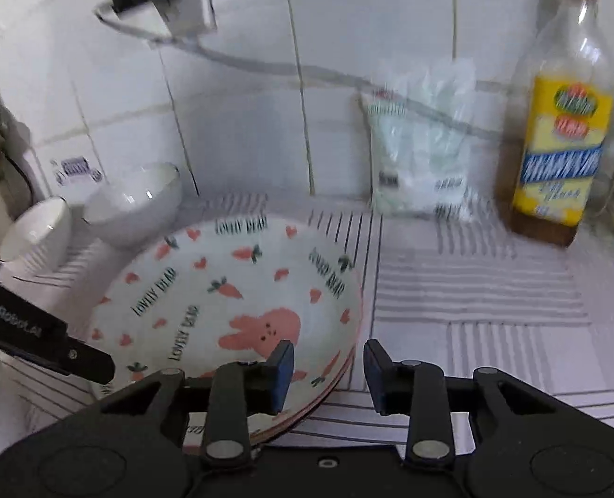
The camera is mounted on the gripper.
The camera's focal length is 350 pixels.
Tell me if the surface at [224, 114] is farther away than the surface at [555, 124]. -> yes
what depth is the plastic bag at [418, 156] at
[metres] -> 0.287
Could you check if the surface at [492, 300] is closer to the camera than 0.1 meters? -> no
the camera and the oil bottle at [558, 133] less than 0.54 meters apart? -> yes
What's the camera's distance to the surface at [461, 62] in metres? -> 0.257
